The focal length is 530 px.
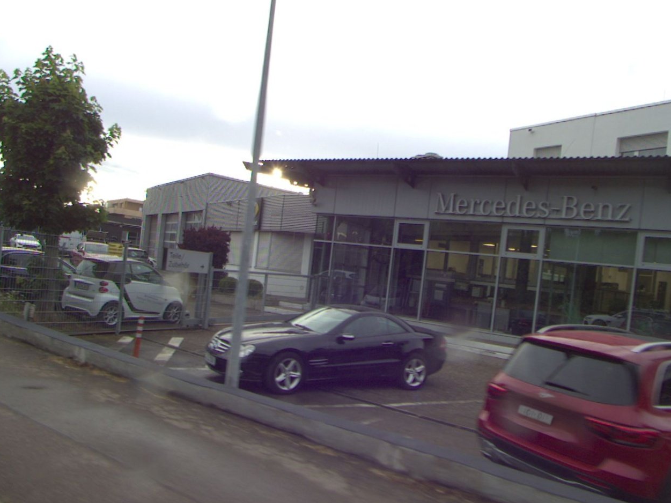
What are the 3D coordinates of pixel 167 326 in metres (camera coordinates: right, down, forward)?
(-4.18, 1.80, 13.13)

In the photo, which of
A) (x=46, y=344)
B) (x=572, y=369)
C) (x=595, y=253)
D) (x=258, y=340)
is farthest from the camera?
(x=595, y=253)

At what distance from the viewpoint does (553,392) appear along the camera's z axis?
15.1 feet

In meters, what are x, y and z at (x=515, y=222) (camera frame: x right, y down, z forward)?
(5.34, -0.81, 15.69)

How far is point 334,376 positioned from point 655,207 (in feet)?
34.0

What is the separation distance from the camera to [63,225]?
11745 millimetres

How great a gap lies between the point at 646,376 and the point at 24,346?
23.1 ft

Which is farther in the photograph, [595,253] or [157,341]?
[595,253]

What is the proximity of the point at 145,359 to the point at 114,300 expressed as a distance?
10.5ft

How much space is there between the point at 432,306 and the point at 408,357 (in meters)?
14.6

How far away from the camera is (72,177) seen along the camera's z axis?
35.9ft

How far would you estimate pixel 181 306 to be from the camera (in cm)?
1385

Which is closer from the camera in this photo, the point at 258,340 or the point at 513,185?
the point at 258,340

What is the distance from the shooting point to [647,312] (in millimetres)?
13862

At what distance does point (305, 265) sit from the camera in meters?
25.4

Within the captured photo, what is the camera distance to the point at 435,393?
9.38 meters

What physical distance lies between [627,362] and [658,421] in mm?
492

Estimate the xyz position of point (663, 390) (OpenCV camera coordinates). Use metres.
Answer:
(2.76, 1.13, 4.39)

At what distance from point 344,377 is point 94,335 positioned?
224 inches

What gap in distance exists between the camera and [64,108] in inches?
430

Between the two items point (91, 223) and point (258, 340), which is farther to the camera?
point (91, 223)

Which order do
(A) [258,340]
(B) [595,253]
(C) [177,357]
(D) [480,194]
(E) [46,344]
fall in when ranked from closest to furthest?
(E) [46,344] < (A) [258,340] < (C) [177,357] < (B) [595,253] < (D) [480,194]

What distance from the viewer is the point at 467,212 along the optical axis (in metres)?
16.3
